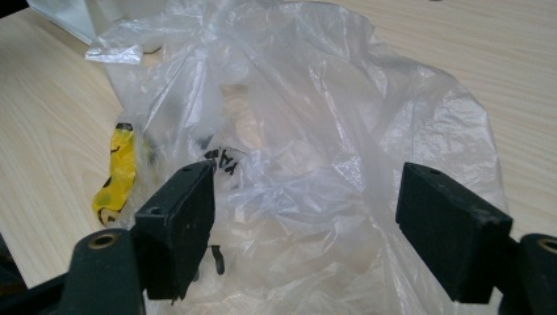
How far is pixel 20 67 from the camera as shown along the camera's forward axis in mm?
367

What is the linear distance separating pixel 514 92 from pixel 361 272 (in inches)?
8.59

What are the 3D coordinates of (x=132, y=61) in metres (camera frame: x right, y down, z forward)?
(-0.127, -0.085, 0.247)

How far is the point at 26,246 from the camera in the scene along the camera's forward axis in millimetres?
209

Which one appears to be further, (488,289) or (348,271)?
(348,271)

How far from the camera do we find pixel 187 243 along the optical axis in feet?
0.252

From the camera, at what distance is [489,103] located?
9.57 inches

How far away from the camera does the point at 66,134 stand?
10.95 inches

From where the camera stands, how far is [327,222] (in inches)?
6.60

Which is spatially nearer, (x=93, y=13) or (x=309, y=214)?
(x=309, y=214)

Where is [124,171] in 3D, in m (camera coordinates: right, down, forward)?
(-0.111, 0.009, 0.206)

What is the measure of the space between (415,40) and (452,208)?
11.76 inches

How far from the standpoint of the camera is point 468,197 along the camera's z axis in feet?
0.239

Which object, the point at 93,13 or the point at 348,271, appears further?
the point at 93,13

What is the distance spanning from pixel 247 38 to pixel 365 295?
18.5 centimetres

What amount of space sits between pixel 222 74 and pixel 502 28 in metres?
0.308

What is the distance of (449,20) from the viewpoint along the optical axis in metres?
0.327
